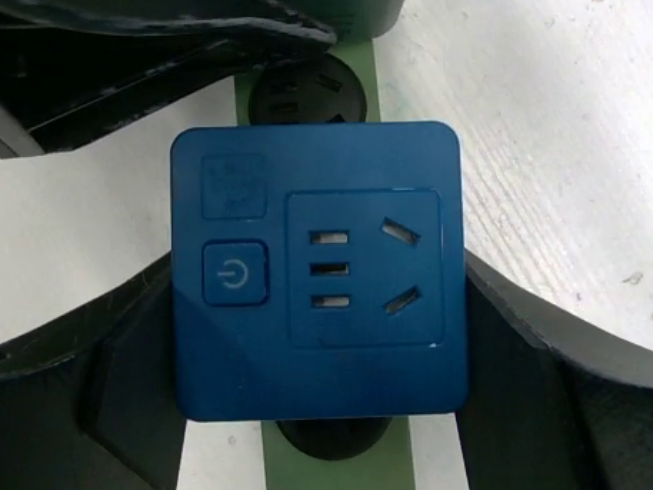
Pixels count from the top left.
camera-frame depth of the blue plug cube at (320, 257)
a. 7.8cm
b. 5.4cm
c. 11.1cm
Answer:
c.
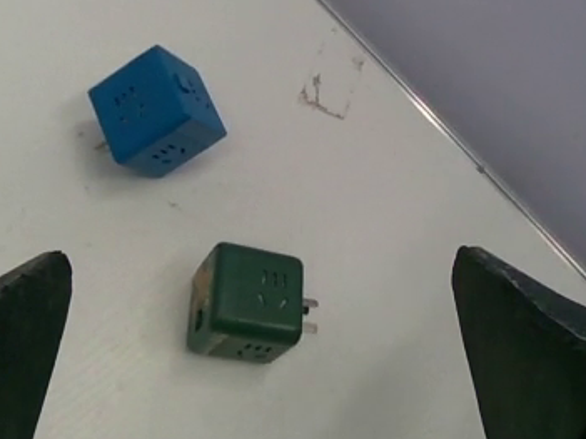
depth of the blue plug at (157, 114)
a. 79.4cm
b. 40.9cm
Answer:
b.
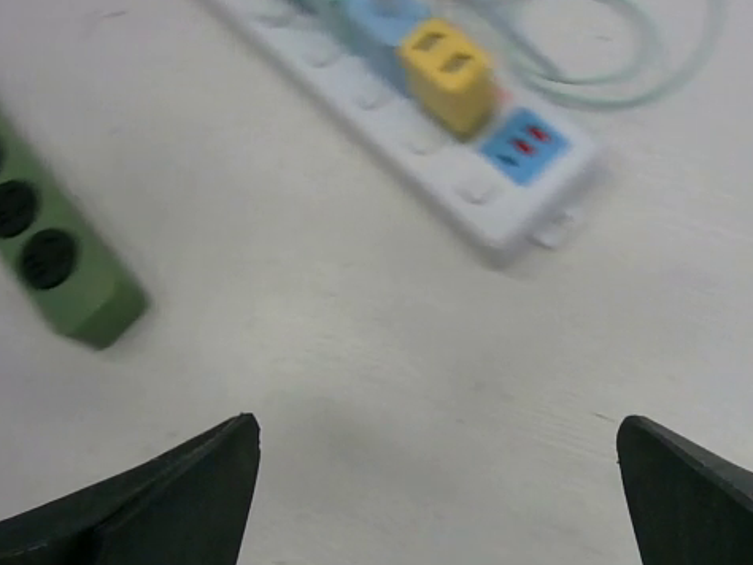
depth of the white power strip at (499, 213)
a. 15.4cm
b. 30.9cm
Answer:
b.
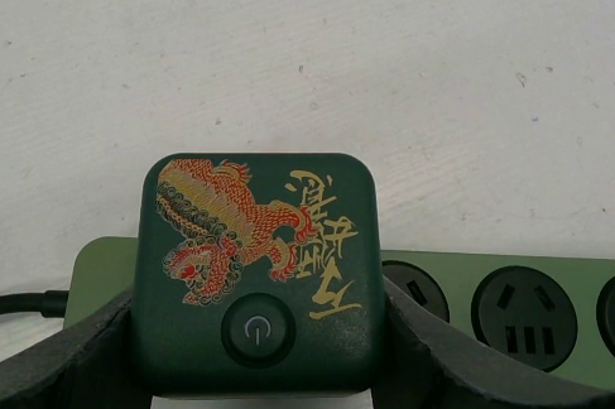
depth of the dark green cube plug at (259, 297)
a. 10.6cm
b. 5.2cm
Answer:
a.
